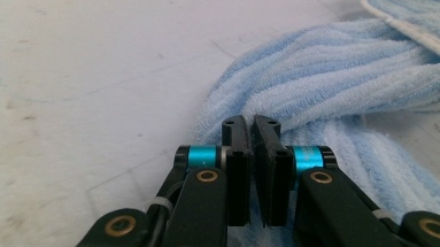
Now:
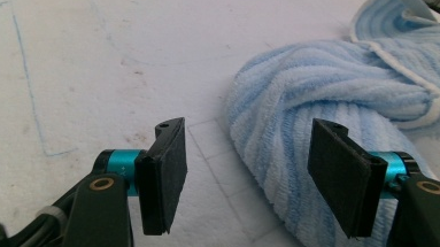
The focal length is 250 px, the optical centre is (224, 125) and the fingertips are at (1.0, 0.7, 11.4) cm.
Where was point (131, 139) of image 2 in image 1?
[0, 228]
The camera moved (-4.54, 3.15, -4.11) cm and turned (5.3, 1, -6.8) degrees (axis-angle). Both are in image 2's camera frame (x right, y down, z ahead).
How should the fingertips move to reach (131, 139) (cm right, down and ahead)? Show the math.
In image 1: (0, 228)
Lens distortion: small
With the camera's turn undone = (0, 228) rotated by (-5.3, -1, 6.8) degrees = (-30, 228)
Parallax in x = -30 - 131 = -161 px
Pixels from centre = -30 - 224 = -254 px
Depth = (focal length * move right - pixels from centre * move ahead) / parallax = (250 * (-4.54) - (-254) * (-4.11)) / (-161) = (-1135 - 1043.94) / (-161) = -2178.94 / (-161) = 13.5 cm
Right of the camera = (x - centre x) * depth / focal length = (131 - 224) * 13.5 / 250 = -5.0 cm
Down from the camera = (y - centre y) * depth / focal length = (139 - 125) * 13.5 / 250 = 0.8 cm
From the fingertips = (right, down, depth) - fingertips = (-5.0, 0.8, 13.5) - (1.0, 0.7, 11.4) = (-6.0, 0.1, 2.1) cm
Between the fingers? no
